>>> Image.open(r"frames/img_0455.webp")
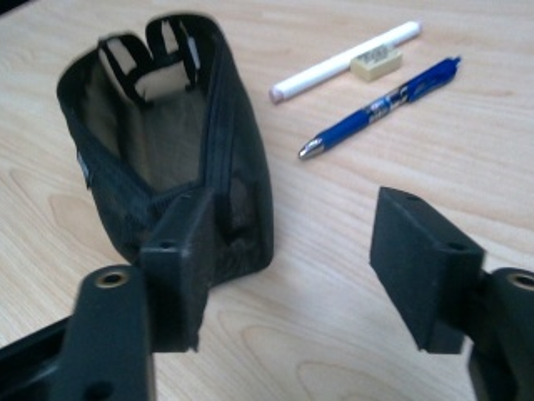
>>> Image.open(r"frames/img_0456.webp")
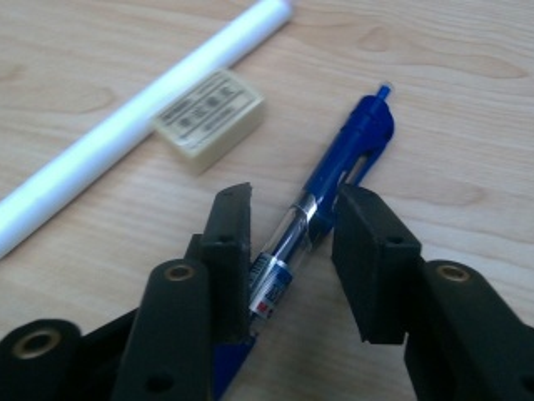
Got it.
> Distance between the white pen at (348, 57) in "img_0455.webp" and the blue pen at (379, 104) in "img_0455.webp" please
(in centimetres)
6.6 cm
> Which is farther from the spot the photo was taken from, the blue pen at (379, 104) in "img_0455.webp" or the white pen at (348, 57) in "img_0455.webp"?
the white pen
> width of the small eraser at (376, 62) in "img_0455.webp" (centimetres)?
2.2 cm
